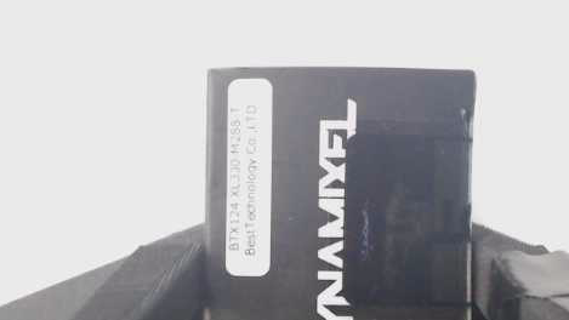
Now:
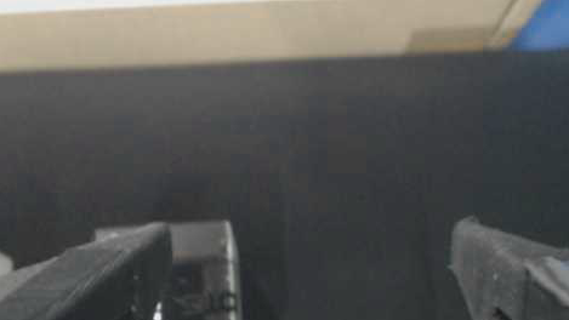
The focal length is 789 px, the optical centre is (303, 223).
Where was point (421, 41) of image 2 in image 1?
hidden
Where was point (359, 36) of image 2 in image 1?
hidden
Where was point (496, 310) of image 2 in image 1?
on the gripper
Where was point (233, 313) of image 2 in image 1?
out of view
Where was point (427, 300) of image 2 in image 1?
out of view
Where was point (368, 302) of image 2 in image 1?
out of view
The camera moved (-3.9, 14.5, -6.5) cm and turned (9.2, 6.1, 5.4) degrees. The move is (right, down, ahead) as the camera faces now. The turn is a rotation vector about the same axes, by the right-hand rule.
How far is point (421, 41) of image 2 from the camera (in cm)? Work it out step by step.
Match in image 1: hidden, so can't triangulate
Estimated depth ≈ 35.6 cm
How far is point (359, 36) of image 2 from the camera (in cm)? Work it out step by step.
Match in image 1: hidden, so can't triangulate
Estimated depth ≈ 34.7 cm
